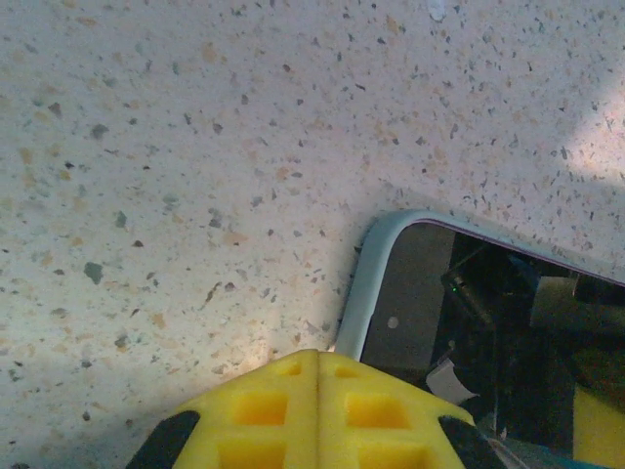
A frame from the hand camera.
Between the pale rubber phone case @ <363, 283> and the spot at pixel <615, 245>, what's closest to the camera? It looks like the pale rubber phone case @ <363, 283> is nearer.
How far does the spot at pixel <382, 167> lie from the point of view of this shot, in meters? The spot at pixel <382, 167> sits about 0.106 m away.
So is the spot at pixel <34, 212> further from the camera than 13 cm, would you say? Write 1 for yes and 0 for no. 0
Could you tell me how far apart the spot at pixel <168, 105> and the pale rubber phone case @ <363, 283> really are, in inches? Straight line: 2.5 in.
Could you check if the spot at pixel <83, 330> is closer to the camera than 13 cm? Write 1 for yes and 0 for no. 1
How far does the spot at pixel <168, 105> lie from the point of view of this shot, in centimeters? Roughly 8.2 cm.
